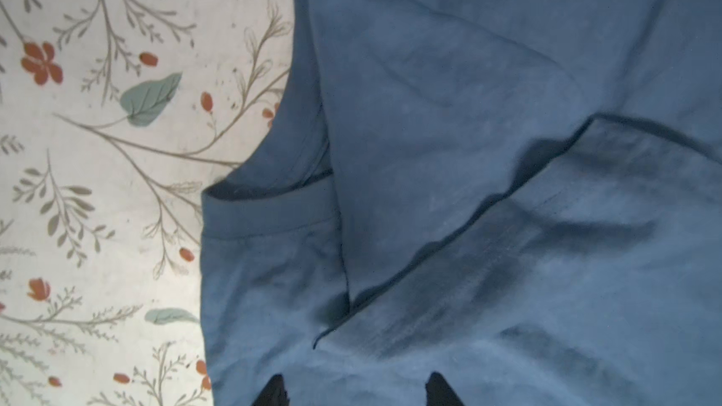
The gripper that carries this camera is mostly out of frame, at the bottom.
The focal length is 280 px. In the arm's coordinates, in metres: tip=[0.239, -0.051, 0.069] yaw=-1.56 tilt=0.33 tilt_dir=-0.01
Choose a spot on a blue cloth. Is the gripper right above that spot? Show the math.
Blue cloth: at (488, 211)
Where the gripper would land: (351, 329)
Error right in the image ≈ 0.064 m
Error up in the image ≈ 0.052 m
Image right, in the arm's axes = (cos(yaw), sin(yaw)) = (cos(-1.56), sin(-1.56)) = (0.011, -1.000)
Image up, in the arm's axes = (-sin(yaw), cos(yaw)) = (1.000, 0.011)
Move = error right · image right + error up · image up = 0.064 · (0.011, -1.000) + 0.052 · (1.000, 0.011) = (0.053, -0.063) m
Target = tip + move = (0.239, -0.051) + (0.053, -0.063) = (0.292, -0.114) m
Distance to move = √(0.053² + (-0.063)²) = 0.082 m
Lined up (within 0.02 m)? 0.082 ≥ 0.02, so no
